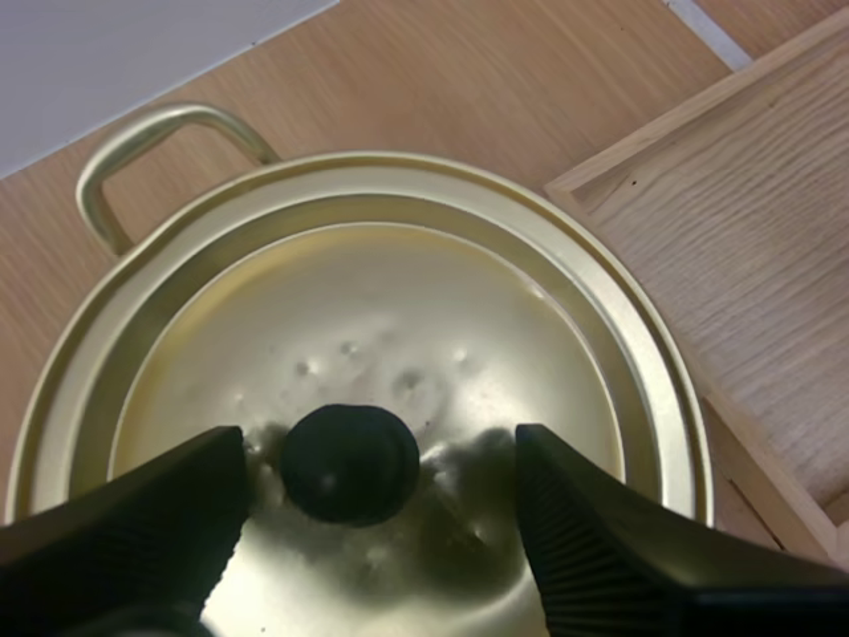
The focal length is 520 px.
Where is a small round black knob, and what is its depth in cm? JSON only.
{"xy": [352, 462], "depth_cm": 10.1}
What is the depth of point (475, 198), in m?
0.145
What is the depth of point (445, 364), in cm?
13.2
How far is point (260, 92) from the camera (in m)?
0.241
